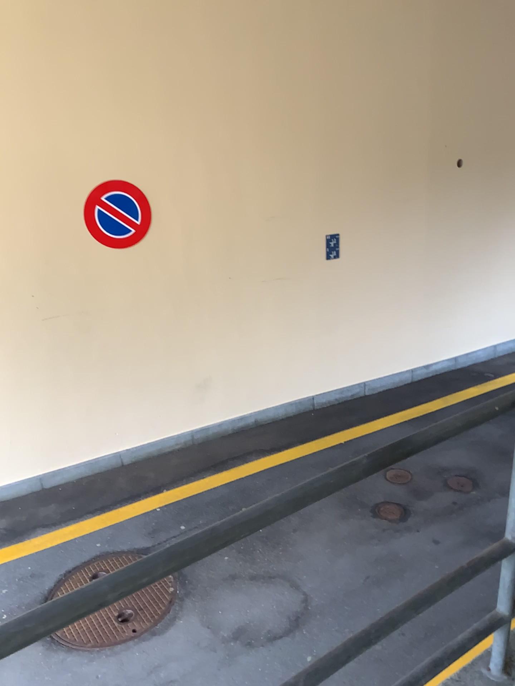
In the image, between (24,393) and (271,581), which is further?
(24,393)

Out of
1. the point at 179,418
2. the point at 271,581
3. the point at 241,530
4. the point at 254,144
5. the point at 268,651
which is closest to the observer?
the point at 241,530

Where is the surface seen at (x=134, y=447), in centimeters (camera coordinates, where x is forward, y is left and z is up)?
(479, 103, -95)

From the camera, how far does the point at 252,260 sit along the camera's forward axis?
485 centimetres

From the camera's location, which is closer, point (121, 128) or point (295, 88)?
point (121, 128)

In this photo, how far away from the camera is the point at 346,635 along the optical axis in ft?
9.71

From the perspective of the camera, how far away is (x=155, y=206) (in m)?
4.33

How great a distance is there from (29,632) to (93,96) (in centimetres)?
384

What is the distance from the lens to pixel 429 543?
359cm

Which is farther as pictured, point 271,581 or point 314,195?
point 314,195

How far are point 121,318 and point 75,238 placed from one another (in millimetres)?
708

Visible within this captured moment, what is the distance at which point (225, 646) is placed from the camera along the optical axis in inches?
116

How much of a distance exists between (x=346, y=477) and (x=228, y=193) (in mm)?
3795

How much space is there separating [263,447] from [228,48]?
324cm

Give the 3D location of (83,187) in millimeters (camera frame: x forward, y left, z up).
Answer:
(4059, 1238, 1058)

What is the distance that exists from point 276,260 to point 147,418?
1.75m

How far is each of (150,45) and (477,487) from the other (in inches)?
154

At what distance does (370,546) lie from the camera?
3.60m

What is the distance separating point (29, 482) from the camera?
4.44 meters

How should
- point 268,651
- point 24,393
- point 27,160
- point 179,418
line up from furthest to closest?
point 179,418 → point 24,393 → point 27,160 → point 268,651

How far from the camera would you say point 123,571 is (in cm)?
88

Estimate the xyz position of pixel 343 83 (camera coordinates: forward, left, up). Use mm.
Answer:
(4730, -725, 2105)

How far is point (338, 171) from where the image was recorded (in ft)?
16.2
